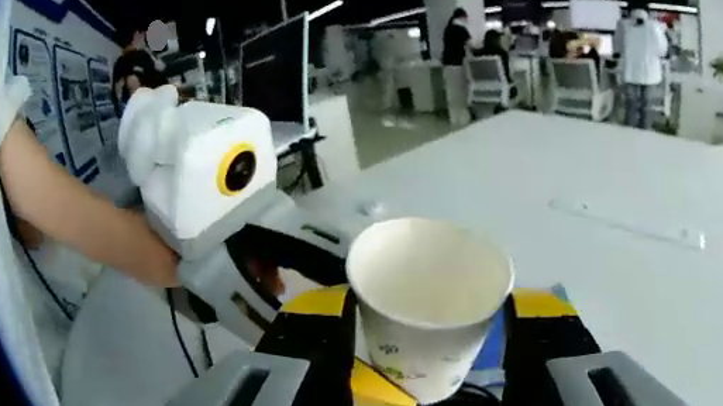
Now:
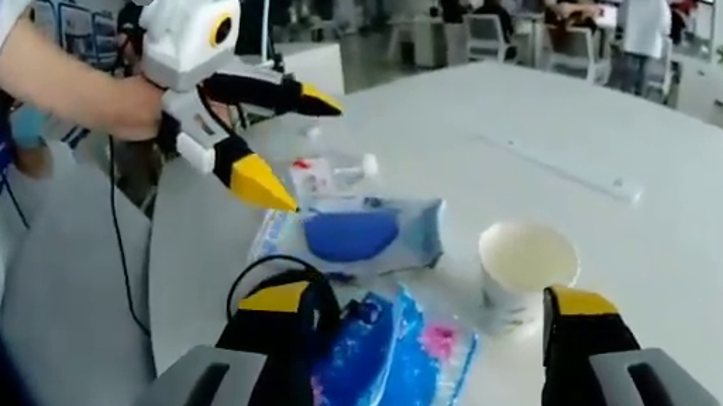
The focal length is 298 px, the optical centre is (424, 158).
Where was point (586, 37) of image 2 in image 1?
[590, 70]
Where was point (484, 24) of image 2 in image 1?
[485, 66]
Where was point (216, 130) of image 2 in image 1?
moved
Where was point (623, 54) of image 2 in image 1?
[624, 83]
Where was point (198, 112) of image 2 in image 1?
moved
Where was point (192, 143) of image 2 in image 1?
moved
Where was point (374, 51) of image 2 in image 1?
[369, 97]
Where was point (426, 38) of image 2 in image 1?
[425, 83]
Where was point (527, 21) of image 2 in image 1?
[524, 58]
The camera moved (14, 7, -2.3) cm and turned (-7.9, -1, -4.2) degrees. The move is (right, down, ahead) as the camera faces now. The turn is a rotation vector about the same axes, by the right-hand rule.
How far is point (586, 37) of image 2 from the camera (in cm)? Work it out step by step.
In image 1: (590, 70)
Lens distortion: too large to triangulate
Depth ≈ 206.2 cm
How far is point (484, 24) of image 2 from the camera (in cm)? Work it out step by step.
In image 1: (485, 66)
Lens distortion: too large to triangulate
Depth ≈ 285.7 cm
